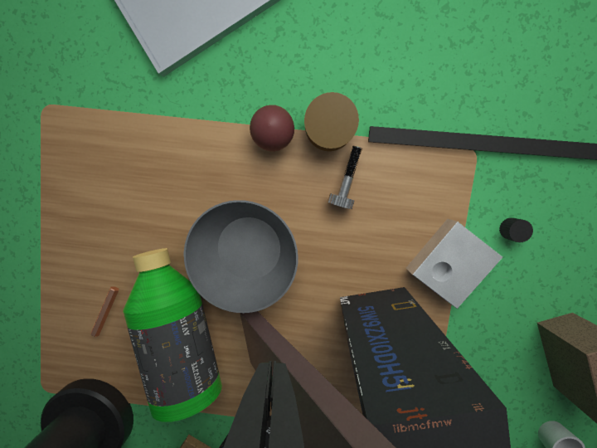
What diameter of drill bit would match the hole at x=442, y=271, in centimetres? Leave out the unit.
1.9
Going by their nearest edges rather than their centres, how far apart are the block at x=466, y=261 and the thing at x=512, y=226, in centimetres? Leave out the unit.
1.8
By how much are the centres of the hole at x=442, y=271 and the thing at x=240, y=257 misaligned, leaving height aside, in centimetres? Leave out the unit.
18.1
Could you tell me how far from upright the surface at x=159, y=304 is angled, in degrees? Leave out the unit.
49
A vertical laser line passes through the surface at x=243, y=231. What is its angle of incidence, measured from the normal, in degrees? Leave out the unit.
0
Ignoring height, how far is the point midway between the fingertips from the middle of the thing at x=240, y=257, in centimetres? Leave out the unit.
4.9
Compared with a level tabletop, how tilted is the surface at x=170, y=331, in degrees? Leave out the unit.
28
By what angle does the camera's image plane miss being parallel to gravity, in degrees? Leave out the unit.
82
